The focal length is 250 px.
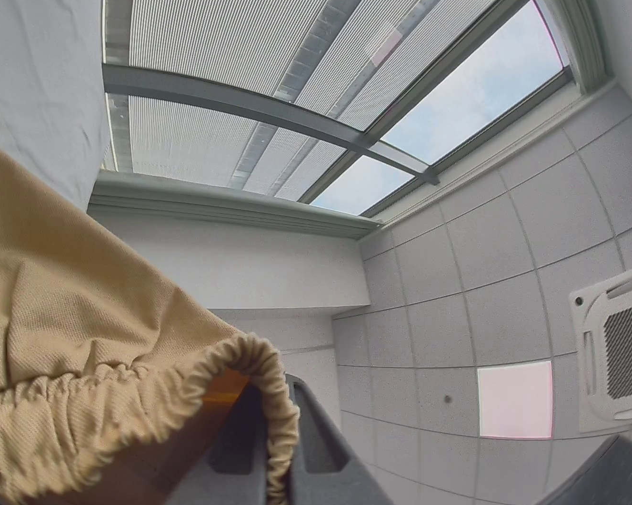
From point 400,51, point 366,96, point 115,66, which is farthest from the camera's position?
point 366,96

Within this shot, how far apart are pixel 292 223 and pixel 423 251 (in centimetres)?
129.1

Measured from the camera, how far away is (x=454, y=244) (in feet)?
6.80

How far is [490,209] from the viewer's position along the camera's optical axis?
181.5 cm

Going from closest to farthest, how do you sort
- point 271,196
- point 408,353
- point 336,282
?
point 271,196, point 408,353, point 336,282

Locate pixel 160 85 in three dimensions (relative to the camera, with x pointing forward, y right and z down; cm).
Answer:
(92.3, -74.0, -84.4)

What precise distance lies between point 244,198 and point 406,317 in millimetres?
1899

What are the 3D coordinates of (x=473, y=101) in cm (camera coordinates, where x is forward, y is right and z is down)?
(148.1, 117.0, -105.8)

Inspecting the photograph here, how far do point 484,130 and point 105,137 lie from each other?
2666 millimetres

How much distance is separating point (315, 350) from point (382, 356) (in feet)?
2.71

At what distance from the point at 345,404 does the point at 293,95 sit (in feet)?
10.84

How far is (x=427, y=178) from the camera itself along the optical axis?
2.15 meters

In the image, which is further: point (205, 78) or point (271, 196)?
point (271, 196)

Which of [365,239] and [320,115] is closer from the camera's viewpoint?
[320,115]

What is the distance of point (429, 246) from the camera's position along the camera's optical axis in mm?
2289

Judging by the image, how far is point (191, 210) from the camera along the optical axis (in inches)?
70.37

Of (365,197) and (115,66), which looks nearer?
(115,66)

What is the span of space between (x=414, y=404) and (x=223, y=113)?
2881 millimetres

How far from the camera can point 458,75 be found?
4.148 feet

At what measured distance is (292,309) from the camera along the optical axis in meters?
2.34

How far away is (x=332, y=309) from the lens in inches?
106.50

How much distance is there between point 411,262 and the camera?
2433 millimetres

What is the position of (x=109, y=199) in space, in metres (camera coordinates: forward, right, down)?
(1.390, -1.494, -0.397)
